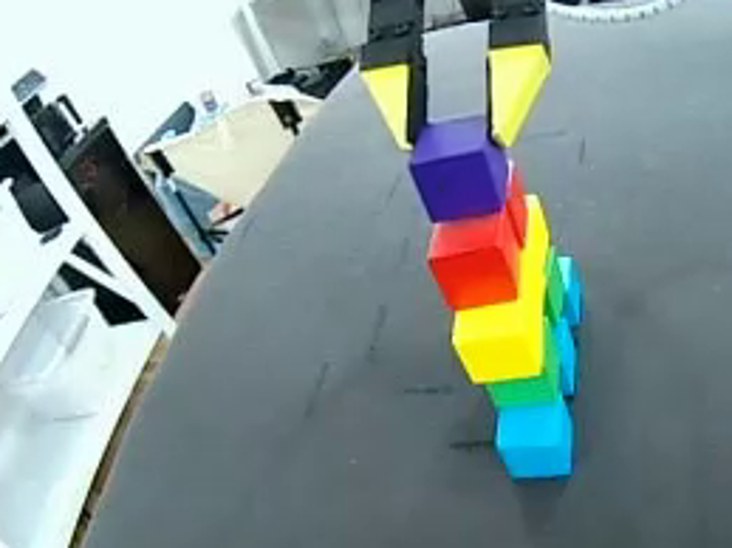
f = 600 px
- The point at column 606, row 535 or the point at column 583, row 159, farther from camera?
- The point at column 583, row 159, I'd say.
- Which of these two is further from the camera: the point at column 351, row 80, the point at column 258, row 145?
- The point at column 258, row 145 is more distant.
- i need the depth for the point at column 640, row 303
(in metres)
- Approximately 0.318m.
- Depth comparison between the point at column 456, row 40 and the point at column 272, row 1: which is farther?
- The point at column 272, row 1 is farther.
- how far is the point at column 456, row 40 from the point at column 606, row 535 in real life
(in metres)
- approx 0.698m
